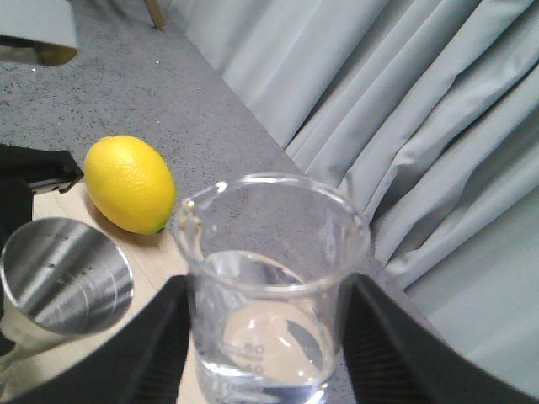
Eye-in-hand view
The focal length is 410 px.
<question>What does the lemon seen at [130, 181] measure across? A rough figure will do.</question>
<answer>around 0.08 metres</answer>
